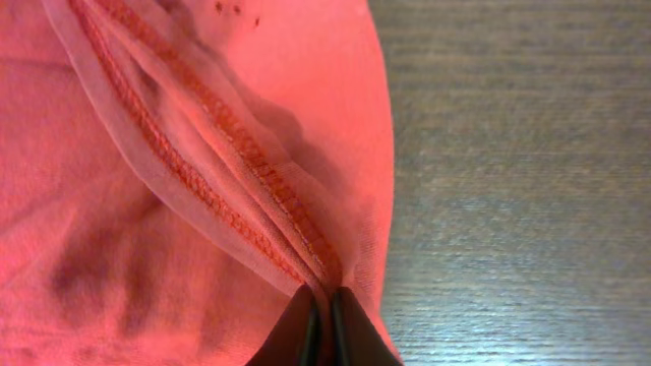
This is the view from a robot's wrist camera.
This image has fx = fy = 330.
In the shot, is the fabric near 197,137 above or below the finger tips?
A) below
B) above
B
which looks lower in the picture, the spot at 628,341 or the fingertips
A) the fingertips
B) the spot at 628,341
B
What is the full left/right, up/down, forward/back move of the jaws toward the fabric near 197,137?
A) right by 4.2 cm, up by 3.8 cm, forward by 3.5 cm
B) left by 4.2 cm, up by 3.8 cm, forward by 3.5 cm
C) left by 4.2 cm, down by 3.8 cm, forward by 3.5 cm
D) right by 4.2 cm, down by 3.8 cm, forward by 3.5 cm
B
